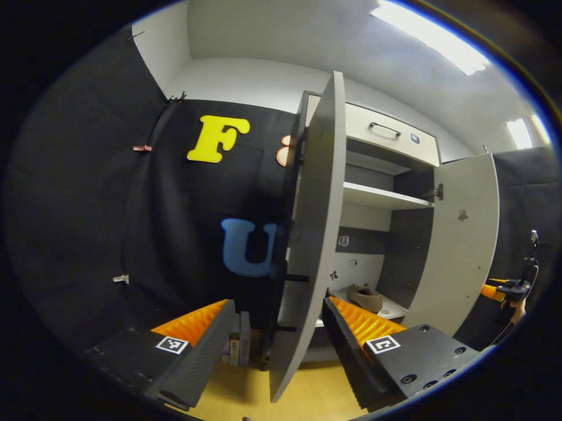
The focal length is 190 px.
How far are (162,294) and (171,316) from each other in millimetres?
159

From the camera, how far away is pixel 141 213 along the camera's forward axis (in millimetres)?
720

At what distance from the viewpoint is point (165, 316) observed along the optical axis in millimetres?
700

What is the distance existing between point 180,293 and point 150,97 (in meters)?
1.200

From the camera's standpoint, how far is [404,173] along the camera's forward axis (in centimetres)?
68.8

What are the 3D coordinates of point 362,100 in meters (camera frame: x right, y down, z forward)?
(0.702, -1.086, 1.242)

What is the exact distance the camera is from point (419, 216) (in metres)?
0.567

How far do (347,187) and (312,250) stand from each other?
0.323m

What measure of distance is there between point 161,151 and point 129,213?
15.62 inches

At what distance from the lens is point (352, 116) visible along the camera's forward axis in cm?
50.5

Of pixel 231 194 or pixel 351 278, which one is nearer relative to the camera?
pixel 351 278

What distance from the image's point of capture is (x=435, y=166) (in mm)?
493

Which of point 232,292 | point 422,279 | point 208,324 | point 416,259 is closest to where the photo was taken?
point 208,324

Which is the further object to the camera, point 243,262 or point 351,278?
point 243,262

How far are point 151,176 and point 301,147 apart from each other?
2.439 ft

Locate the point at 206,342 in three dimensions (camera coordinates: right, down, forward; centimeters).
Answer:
(-4.1, 8.4, 7.3)

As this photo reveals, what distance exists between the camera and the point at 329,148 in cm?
22.2

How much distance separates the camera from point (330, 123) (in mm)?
225

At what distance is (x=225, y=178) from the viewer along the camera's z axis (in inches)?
35.62

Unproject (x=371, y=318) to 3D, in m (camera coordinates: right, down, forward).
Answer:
(0.061, 0.082, 0.095)

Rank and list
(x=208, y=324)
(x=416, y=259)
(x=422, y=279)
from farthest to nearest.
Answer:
1. (x=416, y=259)
2. (x=422, y=279)
3. (x=208, y=324)

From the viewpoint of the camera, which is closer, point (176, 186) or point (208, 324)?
point (208, 324)

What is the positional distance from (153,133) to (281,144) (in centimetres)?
73.9
